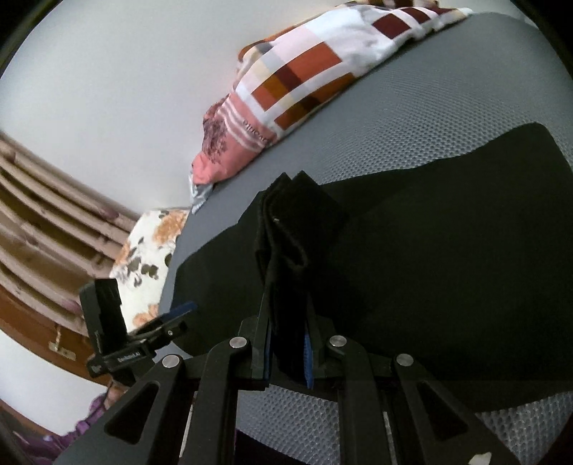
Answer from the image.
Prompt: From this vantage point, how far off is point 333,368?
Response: 6.9 centimeters, roughly.

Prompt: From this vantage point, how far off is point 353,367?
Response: 6.4 centimeters, roughly.

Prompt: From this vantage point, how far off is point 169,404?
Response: 4.6 centimeters, roughly.

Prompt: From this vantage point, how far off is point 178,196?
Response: 87.8 centimeters, roughly.

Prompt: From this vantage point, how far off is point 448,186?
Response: 11.9 centimeters, roughly.

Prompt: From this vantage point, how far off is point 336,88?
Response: 29.9 centimeters, roughly.

